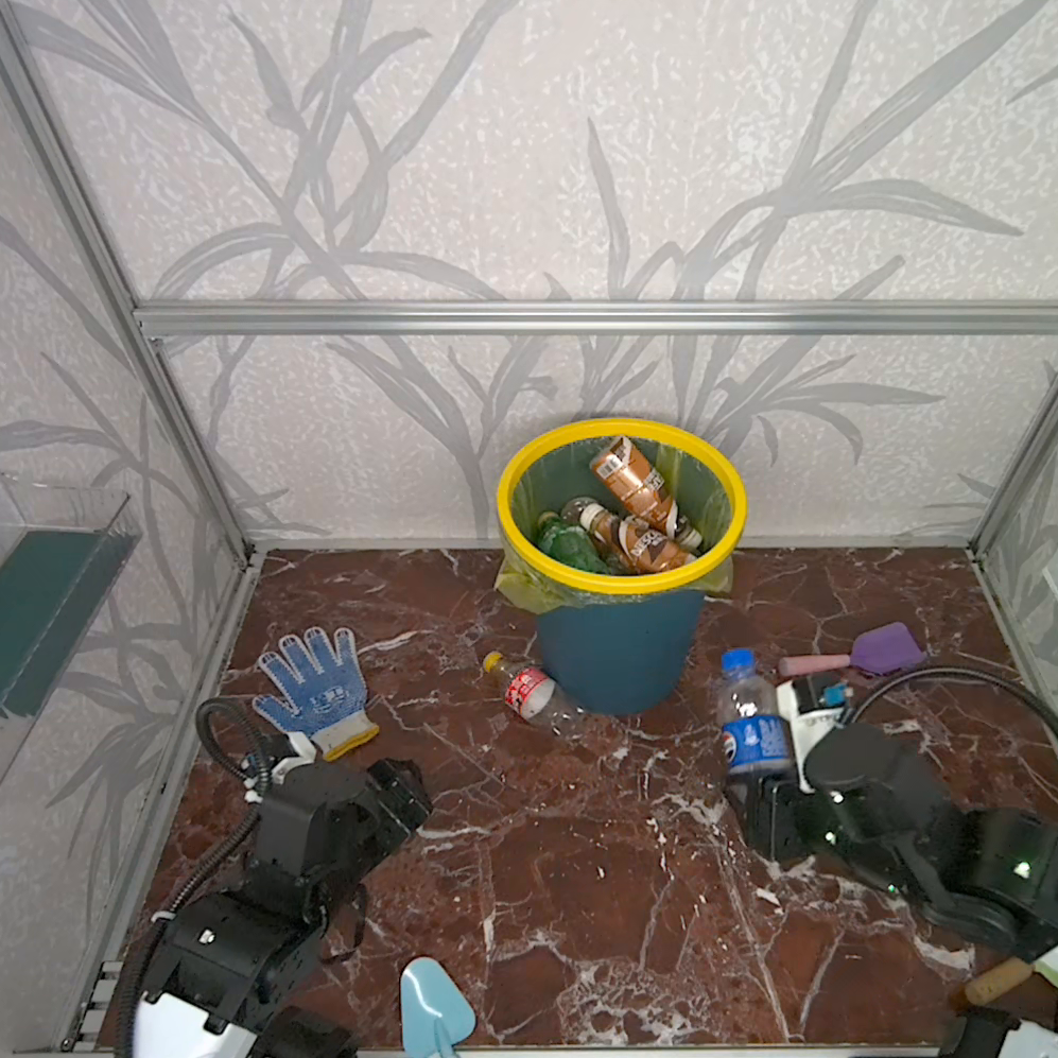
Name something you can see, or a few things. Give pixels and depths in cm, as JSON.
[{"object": "purple pink toy scoop", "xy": [885, 648], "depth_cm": 110.6}]
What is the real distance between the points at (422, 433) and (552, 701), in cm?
43.1
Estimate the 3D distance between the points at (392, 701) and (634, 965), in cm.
46.0
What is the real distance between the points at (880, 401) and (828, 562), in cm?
25.5
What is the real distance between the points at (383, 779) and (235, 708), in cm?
47.0
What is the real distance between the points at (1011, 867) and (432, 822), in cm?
64.7
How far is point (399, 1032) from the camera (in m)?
0.79
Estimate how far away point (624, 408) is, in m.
1.10
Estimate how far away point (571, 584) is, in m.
0.80
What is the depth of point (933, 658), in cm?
110.1
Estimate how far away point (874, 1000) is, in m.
0.82
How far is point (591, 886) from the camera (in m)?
0.90
